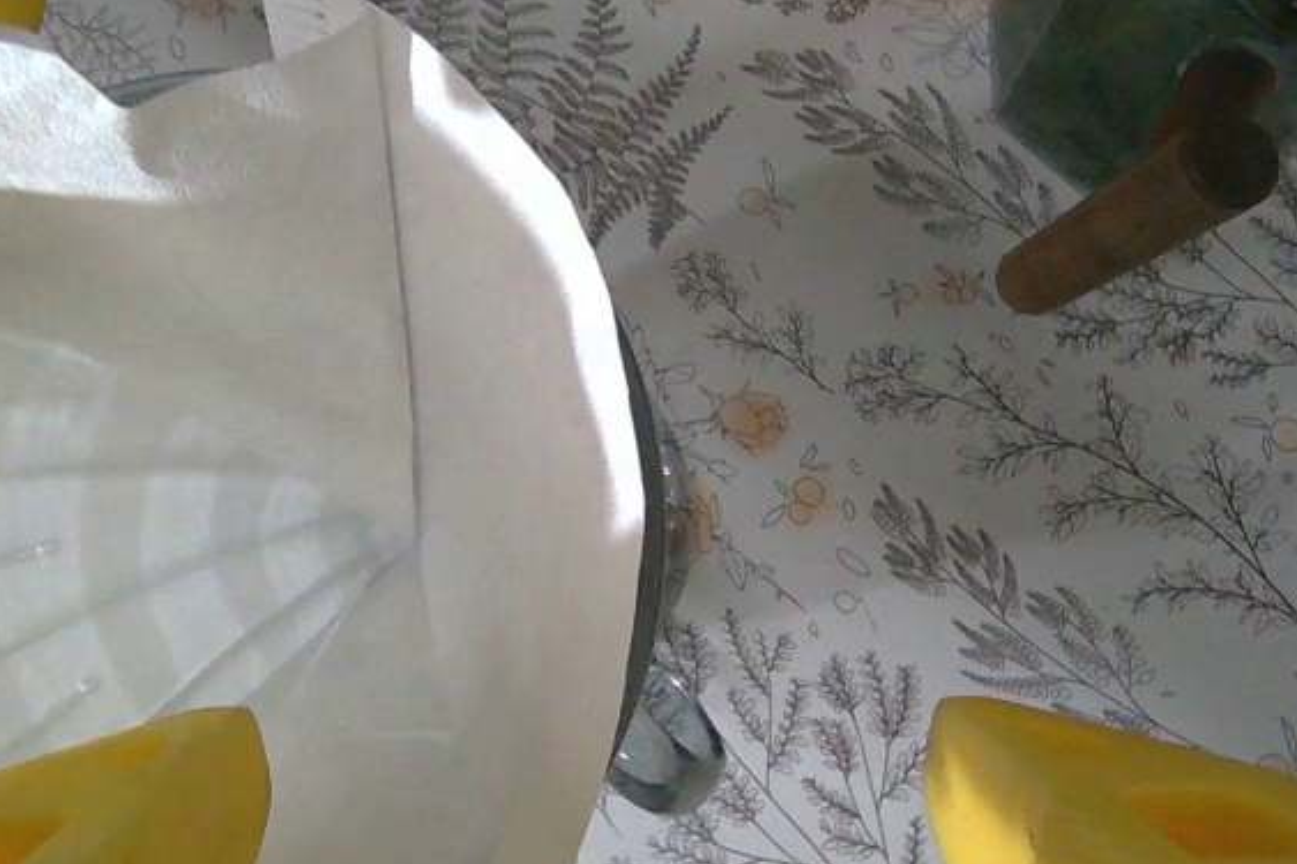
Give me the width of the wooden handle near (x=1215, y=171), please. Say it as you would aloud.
Two centimetres
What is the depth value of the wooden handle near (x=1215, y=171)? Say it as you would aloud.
Seventeen centimetres
